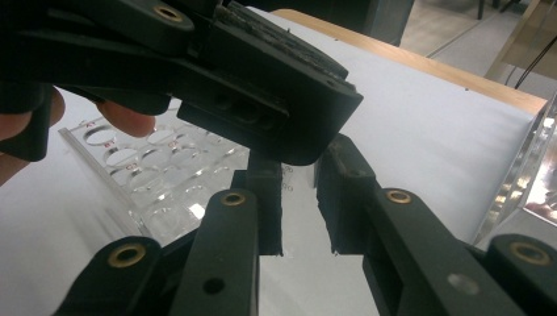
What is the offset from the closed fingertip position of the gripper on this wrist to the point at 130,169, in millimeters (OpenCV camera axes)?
(-85, -1, 35)

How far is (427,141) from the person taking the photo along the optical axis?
0.928 ft

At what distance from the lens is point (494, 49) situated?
2.228m

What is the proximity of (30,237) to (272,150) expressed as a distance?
0.684ft

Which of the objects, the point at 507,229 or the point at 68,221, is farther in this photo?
the point at 68,221

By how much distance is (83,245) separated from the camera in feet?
0.621

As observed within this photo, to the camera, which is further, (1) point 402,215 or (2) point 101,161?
(2) point 101,161

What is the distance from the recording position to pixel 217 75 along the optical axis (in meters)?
0.063

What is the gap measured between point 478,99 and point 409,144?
0.144 metres

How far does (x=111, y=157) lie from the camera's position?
15.3cm

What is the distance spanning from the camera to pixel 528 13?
113.4 cm

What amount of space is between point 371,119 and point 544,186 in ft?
0.556

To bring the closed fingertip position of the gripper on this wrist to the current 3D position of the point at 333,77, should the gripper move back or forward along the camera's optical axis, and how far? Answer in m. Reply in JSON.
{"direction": "back", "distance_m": 0.033}

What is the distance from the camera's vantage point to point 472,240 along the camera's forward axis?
20.3cm

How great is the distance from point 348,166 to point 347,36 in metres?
0.495

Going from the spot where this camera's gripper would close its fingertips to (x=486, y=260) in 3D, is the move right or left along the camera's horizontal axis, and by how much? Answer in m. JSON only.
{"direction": "right", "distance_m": 0.035}

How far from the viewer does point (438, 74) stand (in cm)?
42.6

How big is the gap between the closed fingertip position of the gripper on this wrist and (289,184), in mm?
123

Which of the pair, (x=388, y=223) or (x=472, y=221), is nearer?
(x=388, y=223)

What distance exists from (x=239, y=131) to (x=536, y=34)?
155.7cm

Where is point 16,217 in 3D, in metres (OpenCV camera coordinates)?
(-0.186, 0.042, 0.201)

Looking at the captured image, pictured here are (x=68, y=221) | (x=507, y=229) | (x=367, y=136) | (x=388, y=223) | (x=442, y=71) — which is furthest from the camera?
(x=442, y=71)

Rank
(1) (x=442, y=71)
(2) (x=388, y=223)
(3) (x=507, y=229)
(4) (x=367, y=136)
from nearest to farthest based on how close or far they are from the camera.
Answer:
(2) (x=388, y=223) < (3) (x=507, y=229) < (4) (x=367, y=136) < (1) (x=442, y=71)

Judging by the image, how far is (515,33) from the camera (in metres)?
1.190

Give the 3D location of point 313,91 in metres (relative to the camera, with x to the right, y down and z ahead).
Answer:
(0.008, -0.016, 0.068)

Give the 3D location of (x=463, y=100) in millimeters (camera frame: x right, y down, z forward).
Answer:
(222, -68, 340)
